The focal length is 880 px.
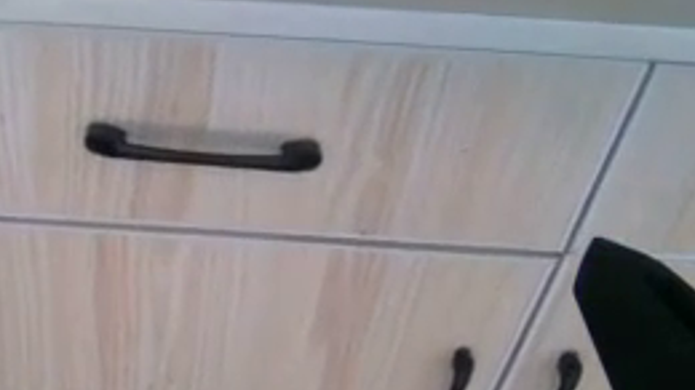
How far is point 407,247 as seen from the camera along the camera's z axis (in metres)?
0.54

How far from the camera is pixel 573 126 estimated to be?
50.0cm

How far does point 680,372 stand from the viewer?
112 mm

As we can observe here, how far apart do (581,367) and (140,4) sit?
38.0cm

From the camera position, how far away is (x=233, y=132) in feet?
1.56

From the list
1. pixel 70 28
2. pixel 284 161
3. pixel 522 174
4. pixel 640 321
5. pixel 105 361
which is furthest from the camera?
pixel 105 361

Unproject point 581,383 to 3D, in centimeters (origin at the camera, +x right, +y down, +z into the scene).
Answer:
(15.9, 13.2, 64.0)

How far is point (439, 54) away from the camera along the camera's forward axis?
465mm

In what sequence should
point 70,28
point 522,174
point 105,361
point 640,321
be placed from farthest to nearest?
point 105,361, point 522,174, point 70,28, point 640,321

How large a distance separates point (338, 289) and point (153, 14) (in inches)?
8.41

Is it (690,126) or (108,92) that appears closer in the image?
(108,92)

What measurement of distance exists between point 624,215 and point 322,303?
7.13 inches

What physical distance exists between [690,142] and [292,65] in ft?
0.72

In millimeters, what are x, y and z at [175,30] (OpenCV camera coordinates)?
(-85, -80, 437)

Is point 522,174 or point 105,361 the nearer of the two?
point 522,174

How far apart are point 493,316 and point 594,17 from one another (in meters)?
0.20

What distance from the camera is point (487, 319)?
587mm

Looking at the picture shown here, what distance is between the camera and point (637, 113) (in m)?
0.50

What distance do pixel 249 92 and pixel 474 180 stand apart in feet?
0.45

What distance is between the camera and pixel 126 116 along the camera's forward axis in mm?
461

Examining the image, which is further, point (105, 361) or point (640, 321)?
point (105, 361)

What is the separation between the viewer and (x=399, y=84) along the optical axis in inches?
18.58

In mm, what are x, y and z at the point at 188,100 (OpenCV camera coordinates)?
(-83, -49, 461)
